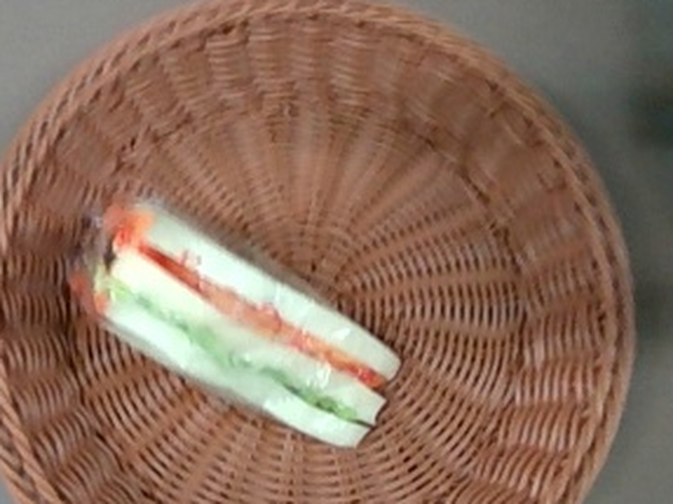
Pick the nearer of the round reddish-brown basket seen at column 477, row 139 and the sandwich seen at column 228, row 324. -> The sandwich
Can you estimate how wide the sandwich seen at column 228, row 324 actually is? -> 0.051 m
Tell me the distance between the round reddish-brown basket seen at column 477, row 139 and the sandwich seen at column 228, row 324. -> 0.172 m
